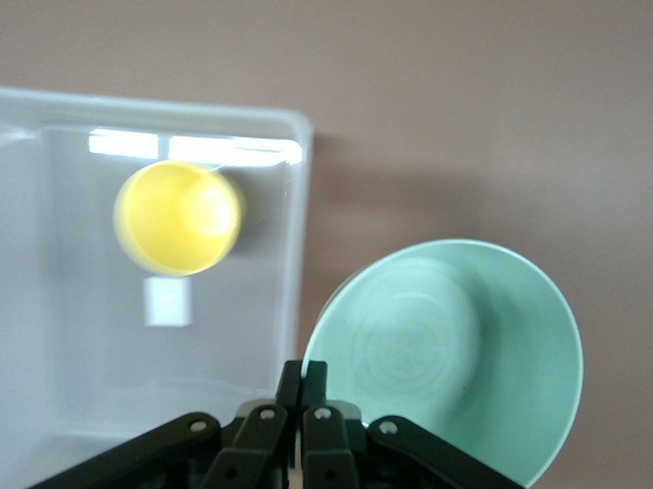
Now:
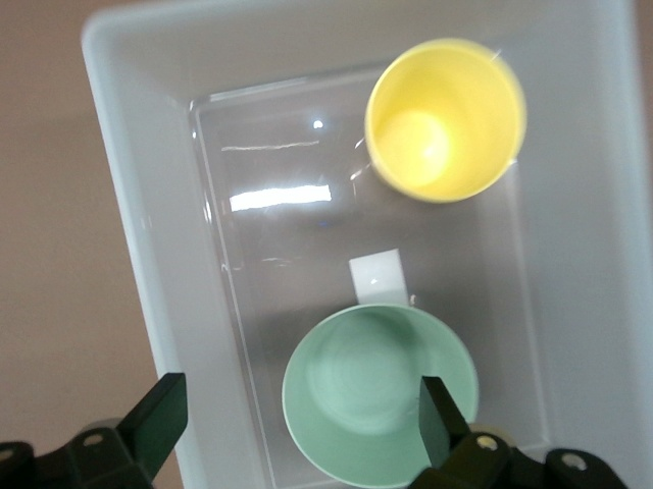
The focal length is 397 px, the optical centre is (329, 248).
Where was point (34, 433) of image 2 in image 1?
out of view
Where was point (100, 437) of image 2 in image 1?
on the gripper
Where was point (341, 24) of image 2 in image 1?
[132, 115]
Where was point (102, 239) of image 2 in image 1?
out of view
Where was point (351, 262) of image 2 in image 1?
[149, 278]
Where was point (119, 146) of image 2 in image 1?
out of view
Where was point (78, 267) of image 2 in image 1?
out of view
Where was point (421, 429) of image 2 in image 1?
on the gripper
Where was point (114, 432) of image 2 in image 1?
on the gripper
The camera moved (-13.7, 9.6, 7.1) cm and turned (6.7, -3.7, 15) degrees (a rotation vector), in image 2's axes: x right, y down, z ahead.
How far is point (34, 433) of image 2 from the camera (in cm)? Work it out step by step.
Match in image 1: out of view, so can't triangulate
Estimated depth ≈ 29.3 cm
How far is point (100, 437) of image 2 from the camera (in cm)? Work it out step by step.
Match in image 1: it moves with the camera, so can't triangulate
Estimated depth ≈ 10.5 cm
